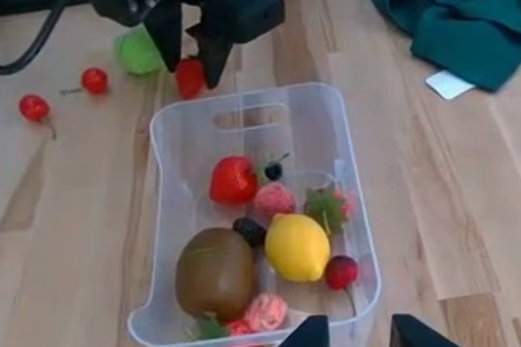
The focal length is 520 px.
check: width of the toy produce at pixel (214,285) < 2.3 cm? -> no
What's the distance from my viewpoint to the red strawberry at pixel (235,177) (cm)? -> 40.4 cm
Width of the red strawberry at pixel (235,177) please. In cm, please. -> 3.7 cm
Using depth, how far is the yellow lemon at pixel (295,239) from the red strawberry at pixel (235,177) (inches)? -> 3.6 in
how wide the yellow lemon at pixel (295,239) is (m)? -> 0.044 m
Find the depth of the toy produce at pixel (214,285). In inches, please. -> 12.9 in
